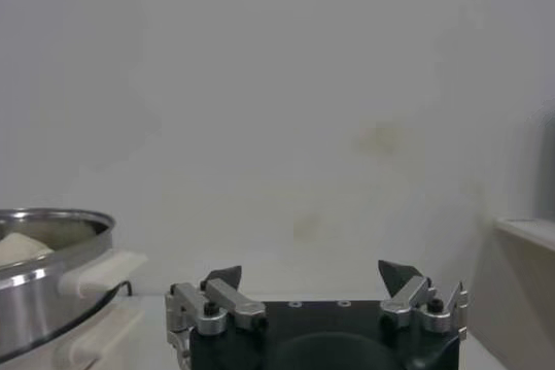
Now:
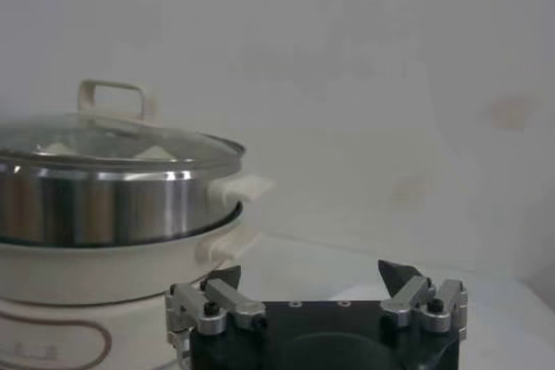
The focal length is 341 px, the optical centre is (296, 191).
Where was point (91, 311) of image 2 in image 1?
out of view
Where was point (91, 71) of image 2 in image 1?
out of view
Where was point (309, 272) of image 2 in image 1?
hidden
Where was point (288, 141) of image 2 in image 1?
[182, 195]
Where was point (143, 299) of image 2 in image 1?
out of view
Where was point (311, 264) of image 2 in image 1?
hidden
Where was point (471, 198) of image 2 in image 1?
[365, 220]
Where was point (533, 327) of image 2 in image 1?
hidden
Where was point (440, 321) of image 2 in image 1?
on the gripper
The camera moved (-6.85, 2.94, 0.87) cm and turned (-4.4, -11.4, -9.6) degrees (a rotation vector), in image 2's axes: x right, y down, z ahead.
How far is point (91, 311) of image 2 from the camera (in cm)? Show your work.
Match in image 1: out of view, so can't triangulate
Estimated depth ≈ 29.2 cm
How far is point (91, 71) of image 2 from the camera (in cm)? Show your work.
Match in image 1: out of view, so can't triangulate
Estimated depth ≈ 74.7 cm
